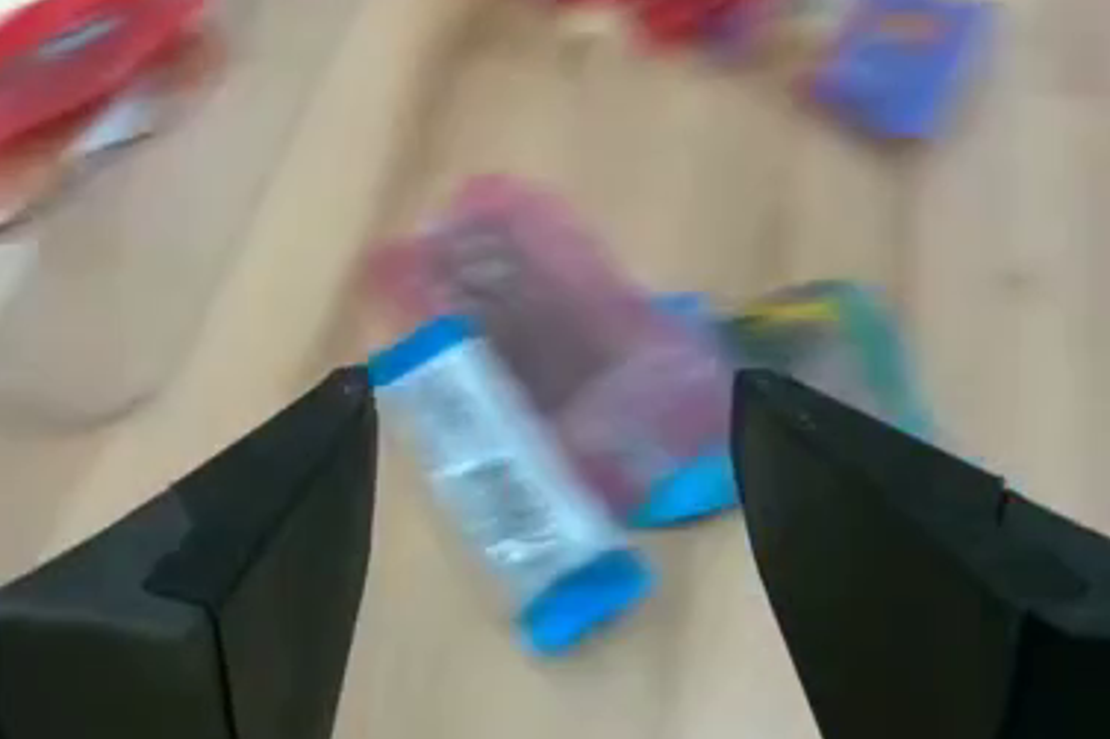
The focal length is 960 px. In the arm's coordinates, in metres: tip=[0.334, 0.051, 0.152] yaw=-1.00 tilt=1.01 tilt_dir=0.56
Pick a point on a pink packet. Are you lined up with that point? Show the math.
Pink packet: at (622, 375)
Where the gripper would land, going straight down: (497, 706)
Offset right in the image ≈ 0.037 m
Offset up in the image ≈ 0.085 m
Image right, in the arm's axes = (cos(yaw), sin(yaw)) = (cos(-1.00), sin(-1.00)) = (0.540, -0.841)
Image up, in the arm's axes = (-sin(yaw), cos(yaw)) = (0.841, 0.540)
Move = offset right * image right + offset up * image up = 0.037 * (0.540, -0.841) + 0.085 * (0.841, 0.540) = (0.091, 0.015) m
New position = tip + move = (0.334, 0.051) + (0.091, 0.015) = (0.425, 0.066) m
Length of the move = sqrt(0.091^2 + 0.015^2) = 0.092 m
Lined up (within 0.02 m)? 0.092 >= 0.02, so no
